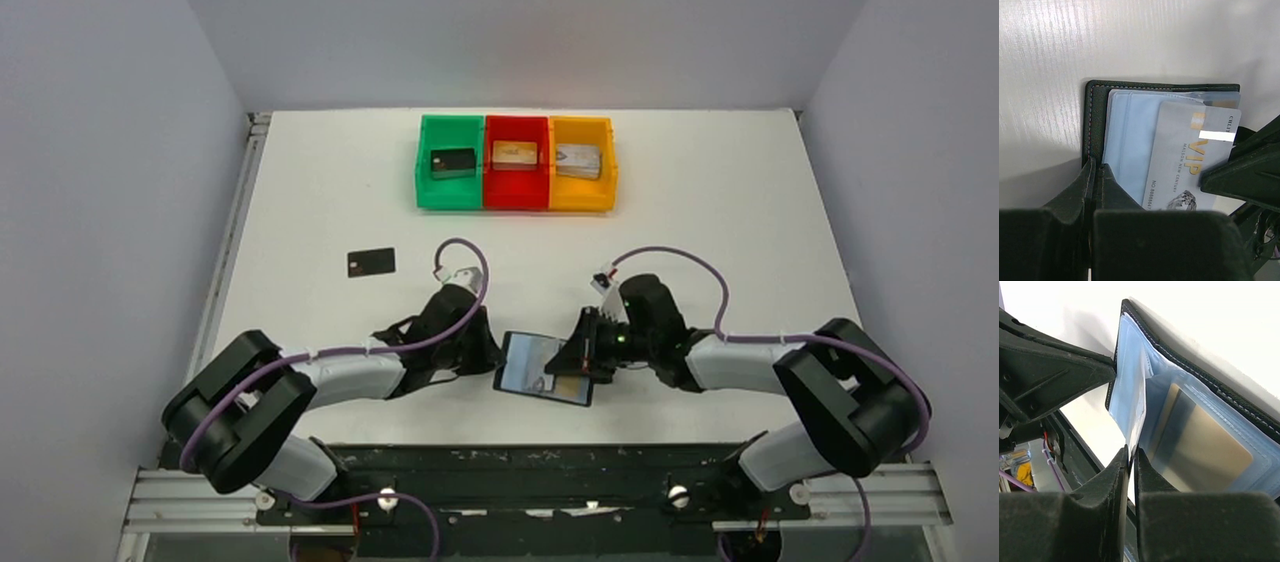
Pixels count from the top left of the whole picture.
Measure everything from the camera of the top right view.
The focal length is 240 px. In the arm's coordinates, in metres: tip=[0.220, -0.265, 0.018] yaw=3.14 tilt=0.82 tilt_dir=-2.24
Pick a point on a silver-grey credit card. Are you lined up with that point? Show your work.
Silver-grey credit card: at (1190, 161)
Going straight down, the gripper lands at: (1095, 165)
Offset right in the picture ~ 0.058 m
Offset up in the picture ~ 0.000 m
Picture right, in the arm's axes = (cos(yaw), sin(yaw)) = (cos(3.14), sin(3.14)) = (-1.000, 0.002)
Picture up, in the arm's axes = (-sin(yaw), cos(yaw)) = (-0.002, -1.000)
Move = offset right * picture right + offset up * picture up = 0.058 * (-1.000, 0.002) + 0.000 * (-0.002, -1.000) = (-0.058, 0.000) m
Target = tip + move = (0.220, -0.265) + (-0.058, 0.000) = (0.162, -0.265) m
Length of the move = sqrt((-0.058)**2 + 0.000**2) = 0.058 m
Lined up (within 0.02 m)? 0.058 >= 0.02, so no
